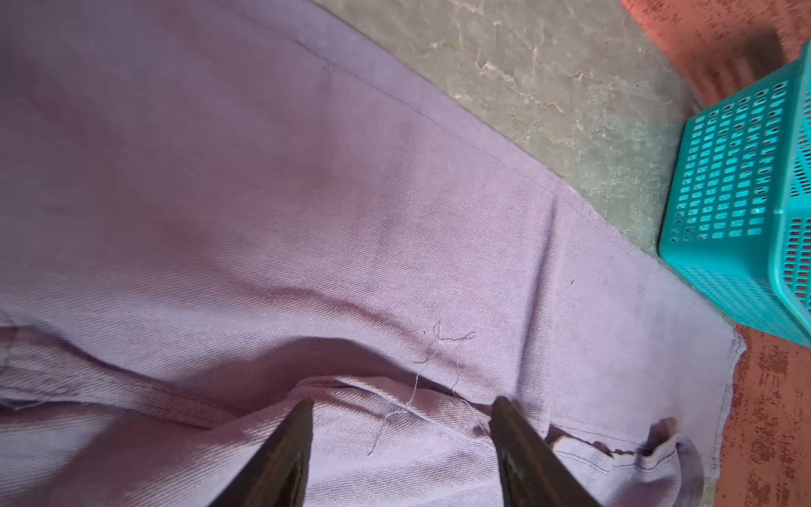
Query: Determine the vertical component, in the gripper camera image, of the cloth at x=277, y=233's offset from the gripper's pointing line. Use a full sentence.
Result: The up/down move of the end effector in its own frame that lines it up with the cloth is 2.1 cm up.
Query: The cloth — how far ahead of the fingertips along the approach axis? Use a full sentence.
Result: The forward offset of the cloth from the gripper's fingertips along the gripper's axis is 9.5 cm.
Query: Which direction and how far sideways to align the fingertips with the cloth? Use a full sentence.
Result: The TCP must translate sideways to align with the cloth, by 7.2 cm to the left.
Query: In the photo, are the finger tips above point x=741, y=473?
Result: Yes.
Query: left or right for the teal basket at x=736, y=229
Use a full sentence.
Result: With the gripper as reference, the teal basket sits to the right.
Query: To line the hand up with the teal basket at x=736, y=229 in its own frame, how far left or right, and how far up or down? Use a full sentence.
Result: To center the teal basket at x=736, y=229 on the tool axis, the gripper moves 35.4 cm to the right and 2.7 cm down.
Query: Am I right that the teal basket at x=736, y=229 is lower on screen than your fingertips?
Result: No.
